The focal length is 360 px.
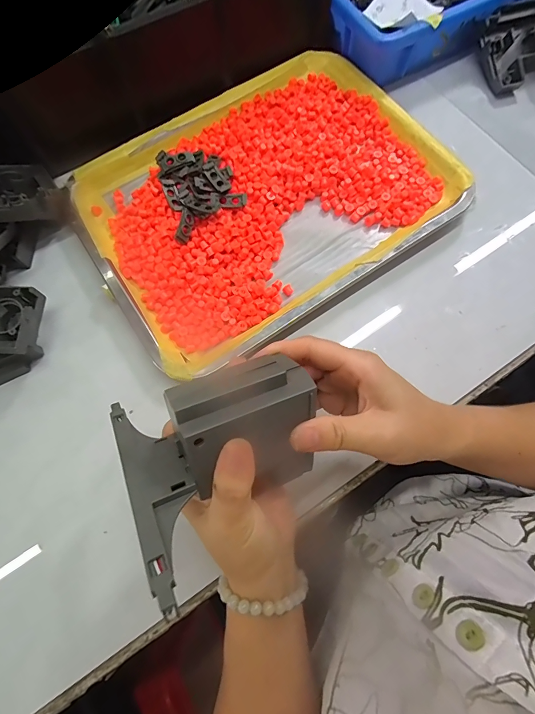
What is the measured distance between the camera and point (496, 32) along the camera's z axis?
39.7 centimetres

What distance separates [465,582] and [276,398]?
0.149m

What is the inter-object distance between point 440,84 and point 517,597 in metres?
0.499

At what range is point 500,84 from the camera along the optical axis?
39.9 cm

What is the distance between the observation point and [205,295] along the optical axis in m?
0.330

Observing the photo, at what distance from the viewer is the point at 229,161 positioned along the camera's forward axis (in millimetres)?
374

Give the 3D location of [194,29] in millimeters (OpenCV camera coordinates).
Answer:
(-74, -329, 359)

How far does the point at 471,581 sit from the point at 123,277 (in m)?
0.348

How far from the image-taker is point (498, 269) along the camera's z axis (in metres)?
0.347

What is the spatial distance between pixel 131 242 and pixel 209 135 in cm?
14.7

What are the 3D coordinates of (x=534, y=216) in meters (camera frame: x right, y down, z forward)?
(0.269, -0.141, 0.361)

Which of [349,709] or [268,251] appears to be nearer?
[349,709]

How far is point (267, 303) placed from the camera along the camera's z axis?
1.075 feet

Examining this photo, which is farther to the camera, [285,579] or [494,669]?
[285,579]

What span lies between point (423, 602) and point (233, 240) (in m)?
0.310

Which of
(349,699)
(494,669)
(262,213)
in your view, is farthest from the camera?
(262,213)

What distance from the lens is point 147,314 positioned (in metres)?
0.325

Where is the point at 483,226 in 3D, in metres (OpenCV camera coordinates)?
(0.219, -0.132, 0.362)

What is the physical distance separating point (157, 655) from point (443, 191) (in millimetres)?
717

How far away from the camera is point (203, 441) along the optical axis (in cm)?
17.1

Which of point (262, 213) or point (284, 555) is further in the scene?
point (262, 213)

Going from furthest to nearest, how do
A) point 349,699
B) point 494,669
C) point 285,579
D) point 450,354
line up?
1. point 450,354
2. point 285,579
3. point 349,699
4. point 494,669

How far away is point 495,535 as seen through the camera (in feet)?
0.693
